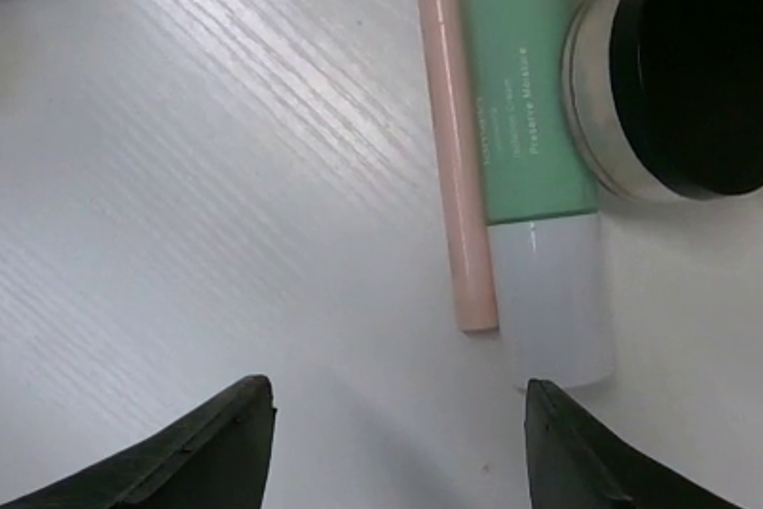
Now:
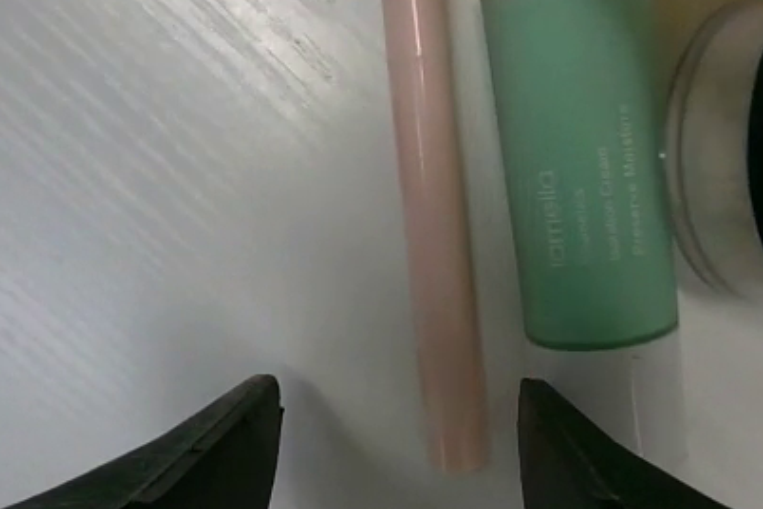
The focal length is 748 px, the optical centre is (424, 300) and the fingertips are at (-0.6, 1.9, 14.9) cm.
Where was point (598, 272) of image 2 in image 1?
[509, 167]
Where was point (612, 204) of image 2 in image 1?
[513, 117]
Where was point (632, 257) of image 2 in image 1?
[531, 155]
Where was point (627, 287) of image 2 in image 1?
[529, 177]
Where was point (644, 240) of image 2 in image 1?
[539, 143]
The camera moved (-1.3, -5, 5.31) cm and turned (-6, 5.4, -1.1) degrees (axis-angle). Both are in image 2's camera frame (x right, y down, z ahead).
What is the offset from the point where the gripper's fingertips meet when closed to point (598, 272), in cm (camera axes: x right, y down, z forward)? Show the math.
In image 1: (509, 167)
Lens distortion: small
Without the rotation = (509, 167) rotated by (6, -5.4, 1.1) degrees = (443, 86)
Shift in y = 86 - 272 = -186 px
Pixels from centre = 86 - 300 = -214 px
Depth = (focal length * move down - pixels from centre * move ahead) / shift = (748 * (-5) - (-214) * 5.31) / (-186) = (-3740 - (-1136.34)) / (-186) = -2603.66 / (-186) = 14.0 cm
Right of the camera = (x - centre x) * depth / focal length = (598 - 424) * 14.0 / 748 = 3.3 cm
Down from the camera = (y - centre y) * depth / focal length = (272 - 300) * 14.0 / 748 = -0.5 cm
Offset = (right, down, depth) - fingertips = (3.3, -0.5, 14.0) - (-0.6, 1.9, 14.9) = (3.9, -2.4, -0.9) cm
Between the fingers? no
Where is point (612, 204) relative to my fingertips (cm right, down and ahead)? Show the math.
In image 1: (513, 117)
Lens distortion: small
Without the rotation = (513, 117) rotated by (6, -5.4, 1.1) degrees = (448, 34)
Shift in y = 34 - 204 = -170 px
Pixels from centre = 34 - 300 = -266 px
Depth = (focal length * move down - pixels from centre * move ahead) / shift = (748 * (-5) - (-266) * 5.31) / (-170) = (-3740 - (-1412.46)) / (-170) = -2327.54 / (-170) = 13.7 cm
Right of the camera = (x - centre x) * depth / focal length = (612 - 424) * 13.7 / 748 = 3.4 cm
Down from the camera = (y - centre y) * depth / focal length = (204 - 300) * 13.7 / 748 = -1.8 cm
Offset = (right, down, depth) - fingertips = (3.4, -1.8, 13.7) - (-0.6, 1.9, 14.9) = (4.0, -3.7, -1.2) cm
Between the fingers? no
